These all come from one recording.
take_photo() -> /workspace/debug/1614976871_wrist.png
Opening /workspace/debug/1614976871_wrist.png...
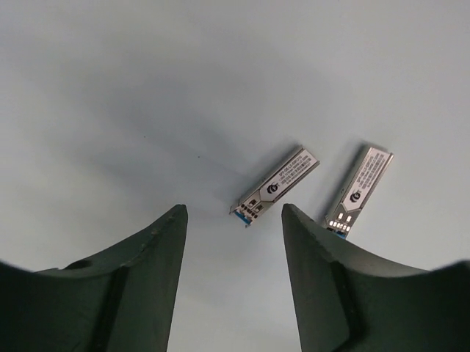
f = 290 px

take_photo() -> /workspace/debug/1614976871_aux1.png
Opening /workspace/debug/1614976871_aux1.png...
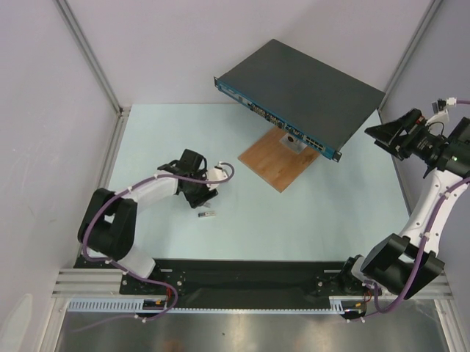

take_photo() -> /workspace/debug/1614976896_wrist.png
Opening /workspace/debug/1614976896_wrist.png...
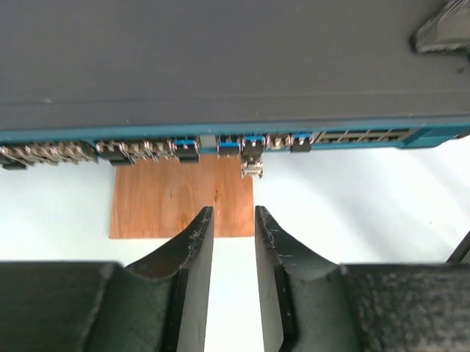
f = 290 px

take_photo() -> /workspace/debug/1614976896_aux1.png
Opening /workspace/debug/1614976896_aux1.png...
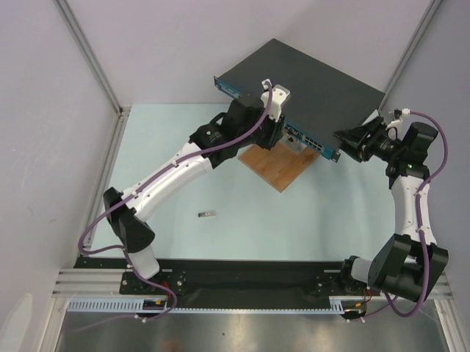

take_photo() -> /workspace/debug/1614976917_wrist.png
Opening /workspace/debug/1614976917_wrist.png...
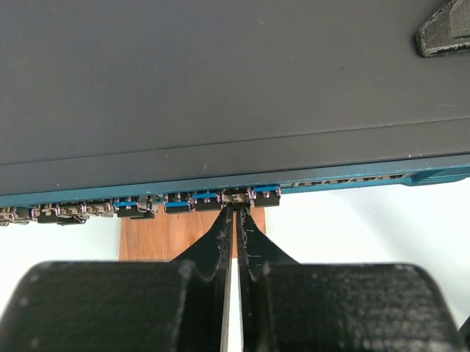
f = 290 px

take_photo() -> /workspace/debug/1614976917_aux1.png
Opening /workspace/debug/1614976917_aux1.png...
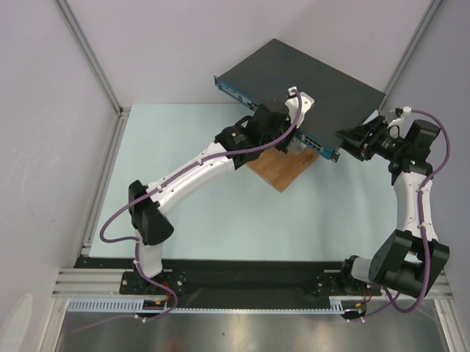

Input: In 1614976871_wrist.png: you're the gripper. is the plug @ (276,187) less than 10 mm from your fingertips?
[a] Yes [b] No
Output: b
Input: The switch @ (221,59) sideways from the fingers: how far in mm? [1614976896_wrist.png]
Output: left: 7 mm
